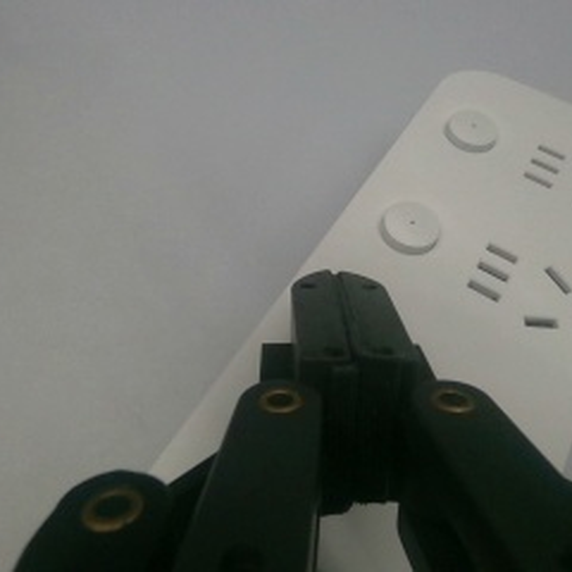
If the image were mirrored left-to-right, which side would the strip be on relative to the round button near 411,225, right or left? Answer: left
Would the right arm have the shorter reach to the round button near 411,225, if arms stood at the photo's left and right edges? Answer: yes
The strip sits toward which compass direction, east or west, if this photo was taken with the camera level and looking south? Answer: west
